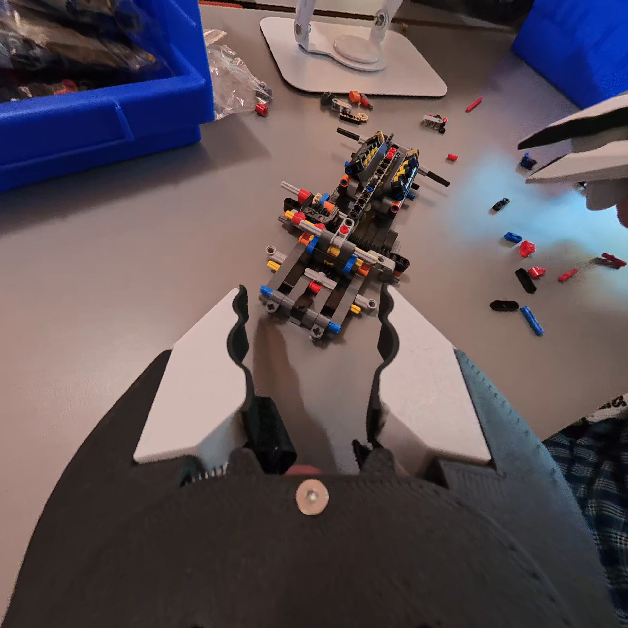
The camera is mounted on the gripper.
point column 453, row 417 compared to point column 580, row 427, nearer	point column 453, row 417
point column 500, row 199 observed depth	272 mm
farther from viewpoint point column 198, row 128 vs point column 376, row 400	point column 198, row 128
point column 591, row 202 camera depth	223 mm
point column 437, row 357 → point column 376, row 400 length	28 mm
